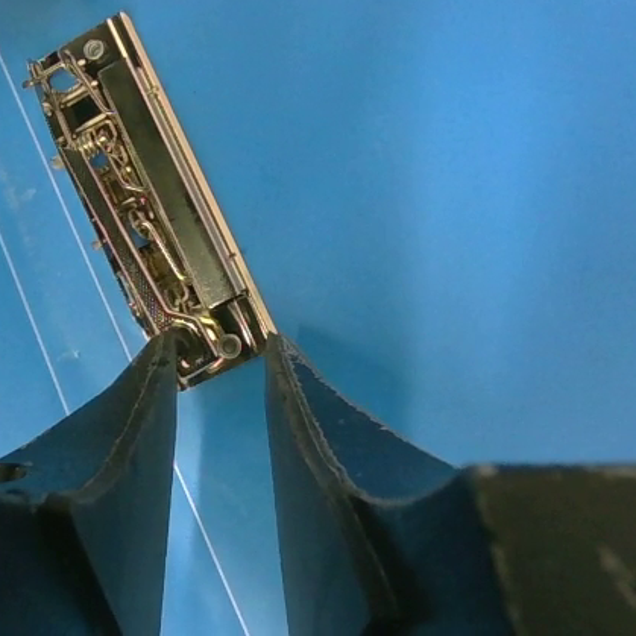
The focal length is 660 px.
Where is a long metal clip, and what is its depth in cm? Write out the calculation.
Pixel: (144, 196)
Endpoints: (72, 40), (227, 368)
Span in the image = sqrt((227 - 72)**2 + (368 - 40)**2) = 363 px
Real span ~ 9.8 cm
Distance = focal length * real span / span in the image = 660 * 9.8 / 363 = 17.8 cm
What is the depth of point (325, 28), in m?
0.17
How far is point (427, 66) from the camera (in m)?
0.16
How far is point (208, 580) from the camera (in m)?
0.16
